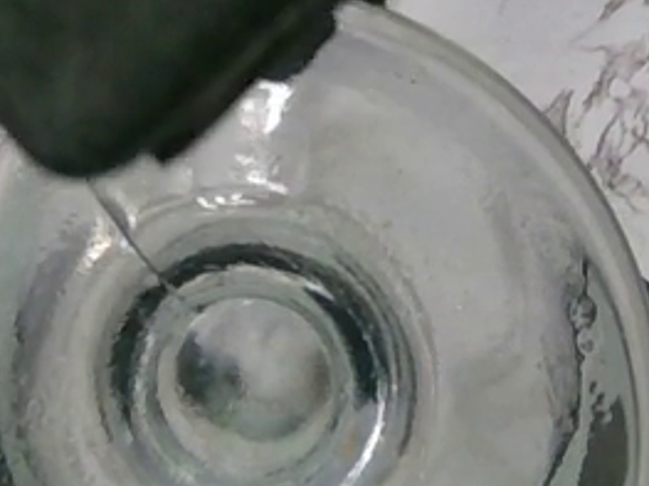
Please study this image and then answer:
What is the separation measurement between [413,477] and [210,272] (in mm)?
30

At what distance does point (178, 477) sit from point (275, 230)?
1.12 inches

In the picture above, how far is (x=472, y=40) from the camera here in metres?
0.432

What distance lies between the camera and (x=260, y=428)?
0.106 meters

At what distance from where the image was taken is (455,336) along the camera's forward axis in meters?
0.101

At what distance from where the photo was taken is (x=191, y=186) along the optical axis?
10.1cm

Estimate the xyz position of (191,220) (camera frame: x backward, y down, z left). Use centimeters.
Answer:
(-10.1, -0.2, 1.4)

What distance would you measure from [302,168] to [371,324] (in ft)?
0.058

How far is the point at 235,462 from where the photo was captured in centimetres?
10.6

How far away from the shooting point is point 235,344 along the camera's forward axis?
10.3 centimetres

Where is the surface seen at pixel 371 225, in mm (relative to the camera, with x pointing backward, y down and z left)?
(-99, -2, -5)

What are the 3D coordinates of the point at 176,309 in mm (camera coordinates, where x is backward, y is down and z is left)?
(-102, 7, 15)

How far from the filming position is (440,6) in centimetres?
44.6

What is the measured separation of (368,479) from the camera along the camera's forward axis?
0.348ft

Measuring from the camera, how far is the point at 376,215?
0.099 metres
